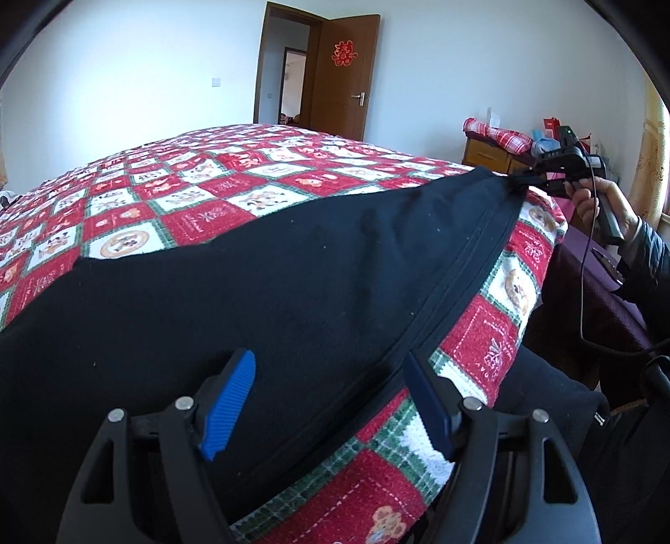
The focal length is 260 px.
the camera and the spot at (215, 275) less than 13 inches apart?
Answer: yes
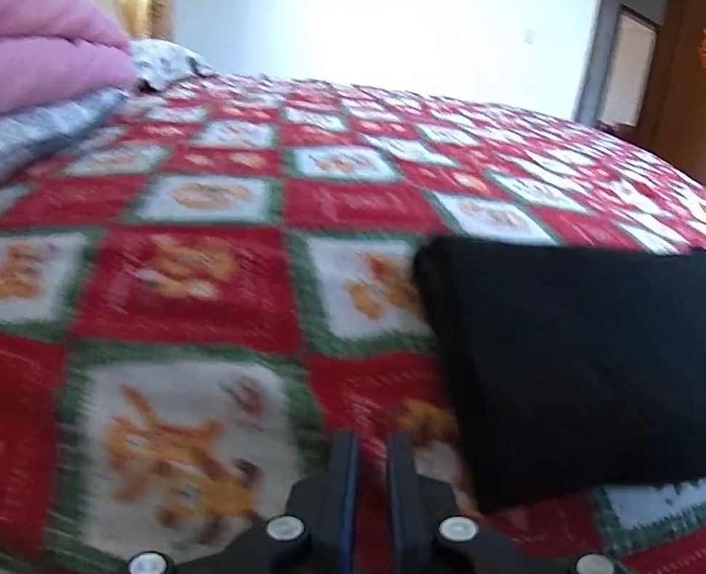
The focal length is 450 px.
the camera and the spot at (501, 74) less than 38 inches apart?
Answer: no
